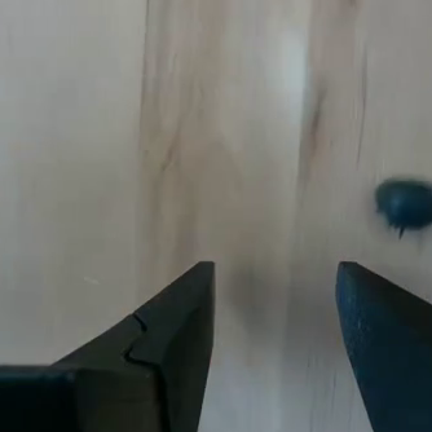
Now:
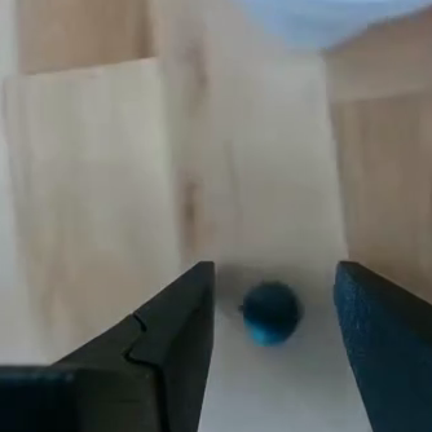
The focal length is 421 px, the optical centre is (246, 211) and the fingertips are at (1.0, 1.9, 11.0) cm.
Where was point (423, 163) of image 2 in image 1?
out of view
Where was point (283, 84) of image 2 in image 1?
[428, 12]
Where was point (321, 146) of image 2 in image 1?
out of view
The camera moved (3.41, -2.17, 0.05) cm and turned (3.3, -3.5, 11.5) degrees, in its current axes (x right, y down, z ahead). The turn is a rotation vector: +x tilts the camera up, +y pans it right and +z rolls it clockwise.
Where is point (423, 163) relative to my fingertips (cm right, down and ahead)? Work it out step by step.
In image 1: out of view, so can't triangulate
Estimated depth ≈ 10.6 cm
Right of the camera = (x − centre x) × depth / focal length = (423 − 246) × 10.6 / 421 = 4.5 cm
Down from the camera = (y − centre y) × depth / focal length = (163 − 211) × 10.6 / 421 = -1.2 cm
Offset = (right, down, depth) − fingertips = (4.5, -1.2, 10.6) − (1.0, 1.9, 11.0) = (3.5, -3.1, -0.4) cm
Between the fingers? no
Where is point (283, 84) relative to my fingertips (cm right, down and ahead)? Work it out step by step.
In image 1: (428, 12)
Lens distortion: small
Corrected for the turn = (428, 12) rotated by (-3.3, 3.5, -11.5) degrees = (412, 2)
Disparity in x = 412 − 283 = 129 px
Pixels from centre = 412 − 246 = 166 px
Depth = (focal length × move right − pixels from centre × move ahead) / disparity = (421 × 3.41 − 166 × 0.05) / 129 = (1435.61 − 8.3) / 129 = 1427.31 / 129 = 11.1 cm
Right of the camera = (x − centre x) × depth / focal length = (283 − 246) × 11.1 / 421 = 1.0 cm
Down from the camera = (y − centre y) × depth / focal length = (84 − 211) × 11.1 / 421 = -3.3 cm
Offset = (right, down, depth) − fingertips = (1.0, -3.3, 11.1) − (1.0, 1.9, 11.0) = (0.0, -5.2, 0.1) cm
Between the fingers? no
